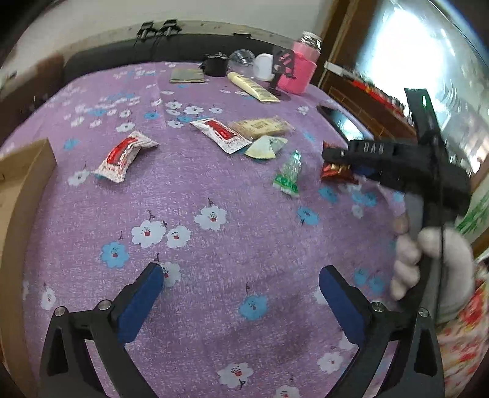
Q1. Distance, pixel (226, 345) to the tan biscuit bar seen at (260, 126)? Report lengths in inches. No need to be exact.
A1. Around 9 inches, point to point.

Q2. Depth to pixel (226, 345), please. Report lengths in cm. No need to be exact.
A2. The depth is 9 centimetres.

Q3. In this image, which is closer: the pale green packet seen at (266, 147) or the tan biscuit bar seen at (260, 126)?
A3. That's the pale green packet.

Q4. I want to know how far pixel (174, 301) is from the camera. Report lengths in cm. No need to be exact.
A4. About 10 centimetres from the camera.

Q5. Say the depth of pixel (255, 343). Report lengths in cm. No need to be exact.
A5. 10 centimetres.

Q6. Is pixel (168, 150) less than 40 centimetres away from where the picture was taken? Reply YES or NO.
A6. YES

